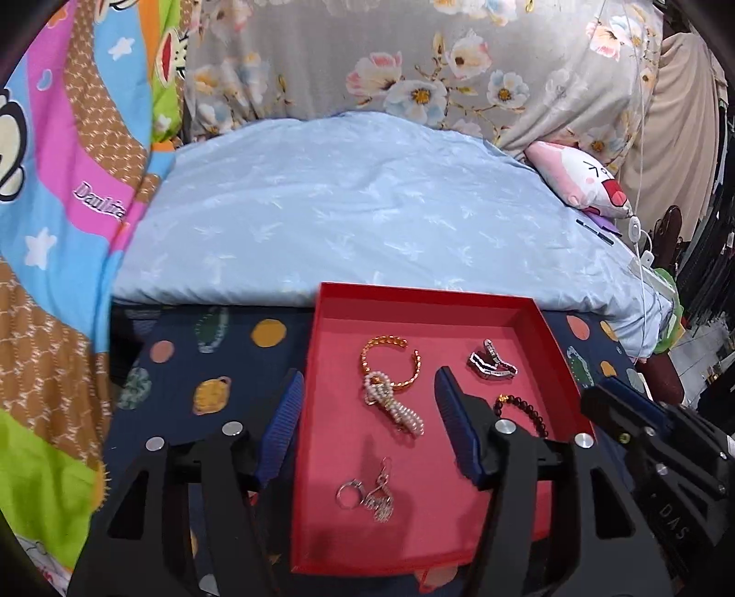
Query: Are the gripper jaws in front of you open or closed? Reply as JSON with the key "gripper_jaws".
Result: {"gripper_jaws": "open"}
Query: Estimate the distance between the camera and the pink plush pillow near column 579, row 183. Use metres.
Result: The pink plush pillow near column 579, row 183 sits about 0.659 metres away.
Query: Give me the range from the camera to the light blue quilt near column 368, row 211. Use metres.
Result: 0.412 metres, roughly.
Query: what depth is the red tray near column 551, row 339 at
Use metres.
Result: It's about 0.246 metres away.
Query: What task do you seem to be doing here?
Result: Handling or sorting jewelry
Query: how far away is the point at column 303, row 157 from the point at column 443, row 136
Use metres.
Result: approx 0.540 metres
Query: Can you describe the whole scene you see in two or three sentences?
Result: A shallow red tray holding several pieces of jewelry sits on a dark blue cloth printed with colorful shapes. Behind it are a light blue cover, a floral fabric and a pink and white plush pillow, with a brightly patterned cloth hanging on the left. Dark gripper jaws reach in from the bottom of the view.
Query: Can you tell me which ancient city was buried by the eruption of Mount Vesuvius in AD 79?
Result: Pompeii
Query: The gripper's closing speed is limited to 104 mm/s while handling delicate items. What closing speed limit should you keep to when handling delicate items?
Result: The closing speed limit is 104 mm/s.
